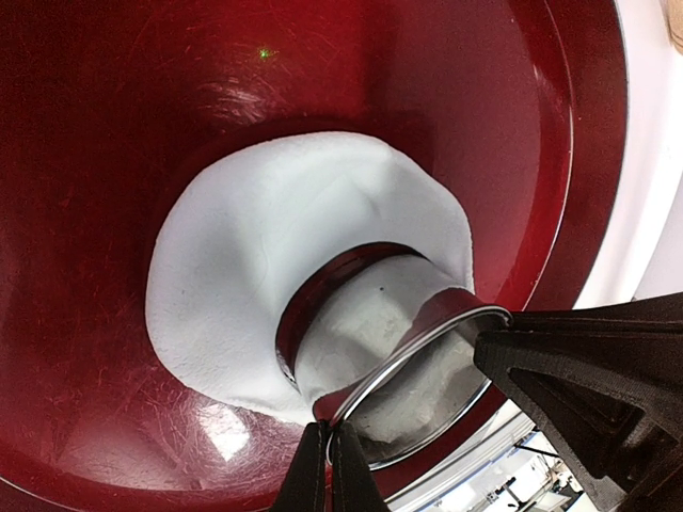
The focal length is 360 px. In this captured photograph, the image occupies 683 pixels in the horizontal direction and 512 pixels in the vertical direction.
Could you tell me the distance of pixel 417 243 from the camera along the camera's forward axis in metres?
0.11

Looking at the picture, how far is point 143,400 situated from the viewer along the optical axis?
97mm

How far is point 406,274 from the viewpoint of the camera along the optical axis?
10.1cm

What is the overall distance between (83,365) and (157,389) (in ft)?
0.08

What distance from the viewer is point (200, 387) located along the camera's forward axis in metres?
0.09

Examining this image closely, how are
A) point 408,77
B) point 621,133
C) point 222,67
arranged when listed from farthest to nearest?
point 621,133 → point 408,77 → point 222,67

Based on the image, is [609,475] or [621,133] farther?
[621,133]

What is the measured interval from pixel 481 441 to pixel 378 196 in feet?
1.16

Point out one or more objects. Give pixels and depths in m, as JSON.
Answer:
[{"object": "flat white dough", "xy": [267, 235], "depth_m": 0.082}]

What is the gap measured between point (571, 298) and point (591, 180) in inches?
2.69

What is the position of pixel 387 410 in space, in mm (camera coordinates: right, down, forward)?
(20, 57, 119)

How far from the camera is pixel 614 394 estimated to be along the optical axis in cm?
6.7

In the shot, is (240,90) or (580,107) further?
(580,107)

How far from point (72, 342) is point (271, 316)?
0.184 feet

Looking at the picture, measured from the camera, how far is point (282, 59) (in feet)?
0.23

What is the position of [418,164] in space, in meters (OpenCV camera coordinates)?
(0.025, -0.025, 0.103)

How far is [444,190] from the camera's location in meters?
0.10

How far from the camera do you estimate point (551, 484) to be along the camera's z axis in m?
1.82
